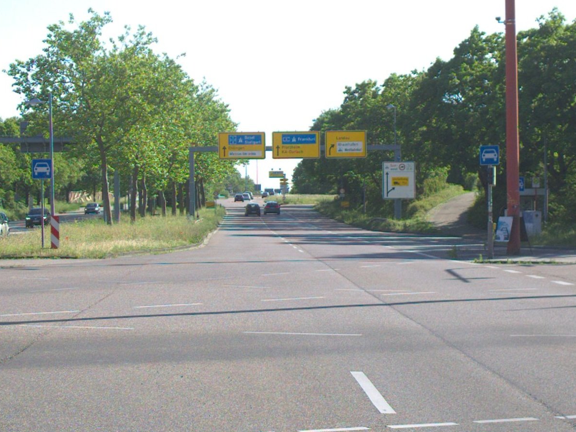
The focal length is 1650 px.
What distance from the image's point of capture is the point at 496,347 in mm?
18508

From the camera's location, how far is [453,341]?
19345 millimetres

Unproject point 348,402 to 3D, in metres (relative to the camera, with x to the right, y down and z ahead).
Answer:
(0.48, 1.49, 13.26)

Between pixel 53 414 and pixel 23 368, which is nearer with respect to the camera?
pixel 53 414

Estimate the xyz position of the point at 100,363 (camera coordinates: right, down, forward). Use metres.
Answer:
(-1.87, 1.46, 16.42)

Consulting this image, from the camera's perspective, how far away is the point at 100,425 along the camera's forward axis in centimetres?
1177

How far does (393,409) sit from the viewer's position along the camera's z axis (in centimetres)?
1297

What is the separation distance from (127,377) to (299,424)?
3.40 m

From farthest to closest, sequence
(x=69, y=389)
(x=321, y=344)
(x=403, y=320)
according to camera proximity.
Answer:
(x=403, y=320) → (x=321, y=344) → (x=69, y=389)

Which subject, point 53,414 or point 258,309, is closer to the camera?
point 53,414

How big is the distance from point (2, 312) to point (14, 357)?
734 centimetres

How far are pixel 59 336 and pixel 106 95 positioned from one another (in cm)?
6002

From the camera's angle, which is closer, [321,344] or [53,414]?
[53,414]

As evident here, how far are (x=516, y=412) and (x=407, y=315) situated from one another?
10.7 meters

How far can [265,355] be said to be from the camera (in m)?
17.3

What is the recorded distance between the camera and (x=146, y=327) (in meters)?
21.0

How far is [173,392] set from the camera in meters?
13.9

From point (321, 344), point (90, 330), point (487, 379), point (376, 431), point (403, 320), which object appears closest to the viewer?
point (376, 431)

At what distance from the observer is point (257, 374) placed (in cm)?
1537

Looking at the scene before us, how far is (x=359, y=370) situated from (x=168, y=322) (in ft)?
21.4

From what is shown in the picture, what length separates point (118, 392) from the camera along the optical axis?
13831 mm

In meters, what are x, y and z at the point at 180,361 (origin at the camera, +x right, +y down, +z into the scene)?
(-1.09, 1.45, 16.62)

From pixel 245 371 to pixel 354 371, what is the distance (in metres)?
1.03
